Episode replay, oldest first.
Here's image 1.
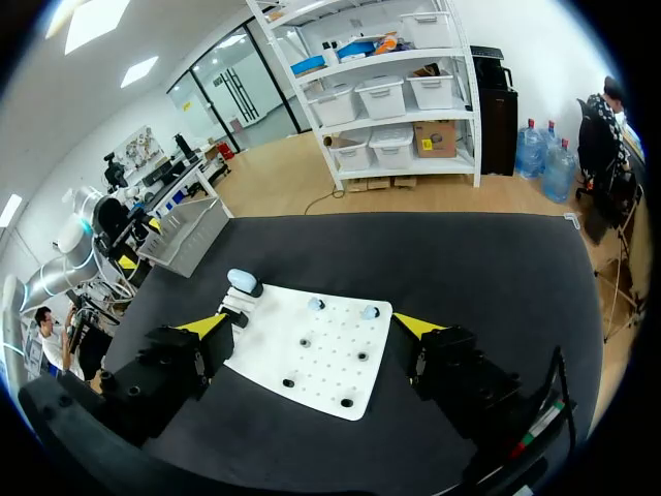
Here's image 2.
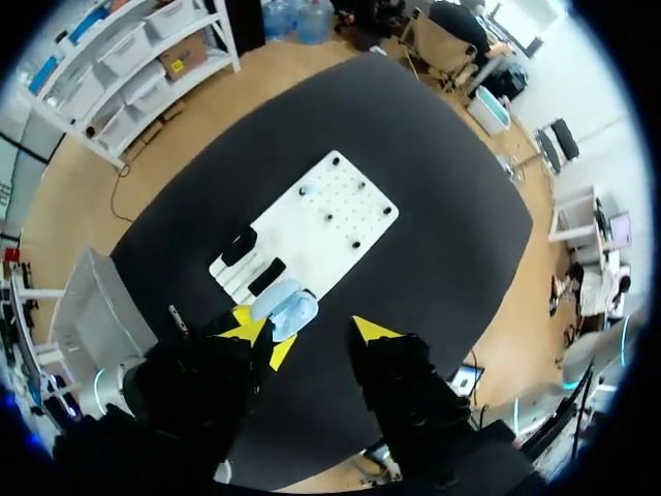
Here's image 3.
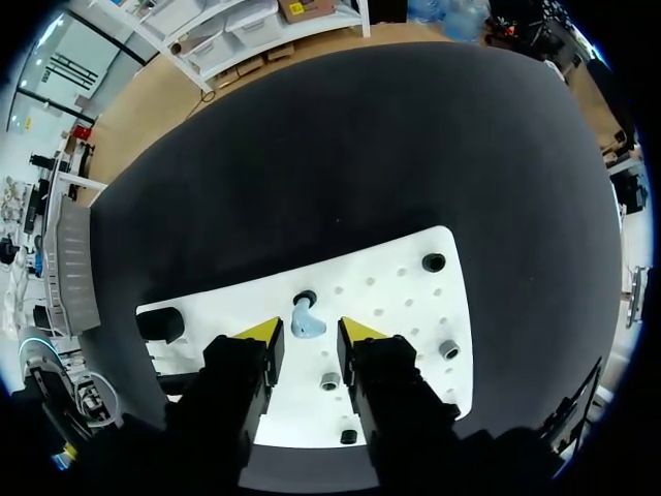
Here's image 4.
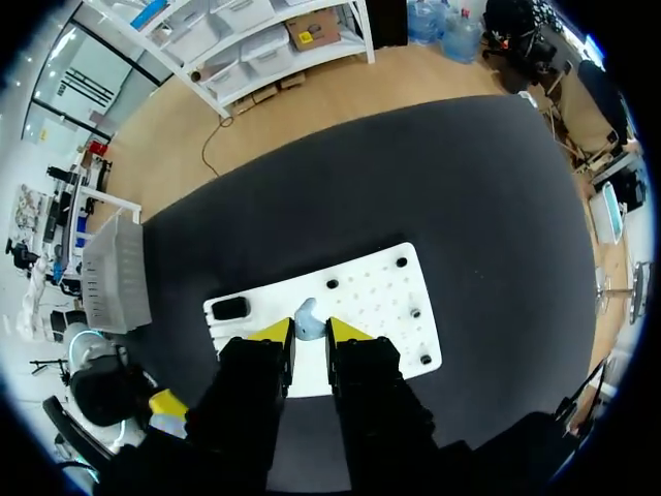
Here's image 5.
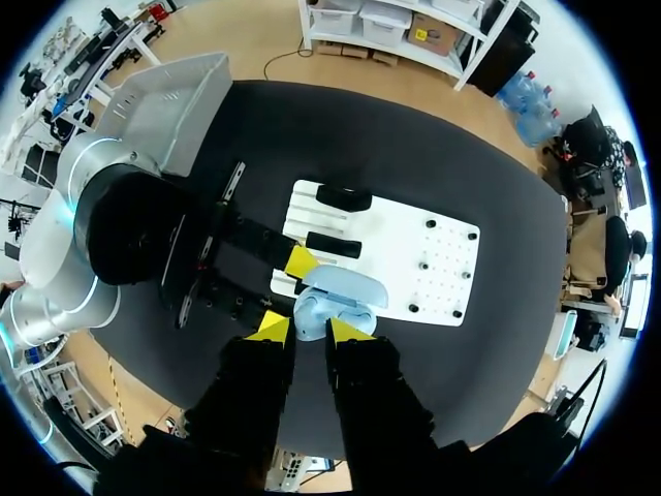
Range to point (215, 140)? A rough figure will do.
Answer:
About 31 cm.
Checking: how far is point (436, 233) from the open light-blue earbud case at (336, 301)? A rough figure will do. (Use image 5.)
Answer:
About 23 cm.
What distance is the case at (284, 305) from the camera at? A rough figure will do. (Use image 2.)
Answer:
About 16 cm.
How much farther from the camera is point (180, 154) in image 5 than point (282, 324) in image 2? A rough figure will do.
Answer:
10 cm.
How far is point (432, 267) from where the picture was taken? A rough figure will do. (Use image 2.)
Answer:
About 36 cm.
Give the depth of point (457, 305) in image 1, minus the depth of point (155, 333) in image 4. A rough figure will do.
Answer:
-9 cm.
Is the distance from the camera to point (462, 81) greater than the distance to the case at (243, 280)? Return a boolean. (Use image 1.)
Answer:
True
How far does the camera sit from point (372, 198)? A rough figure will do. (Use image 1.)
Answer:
About 165 cm.
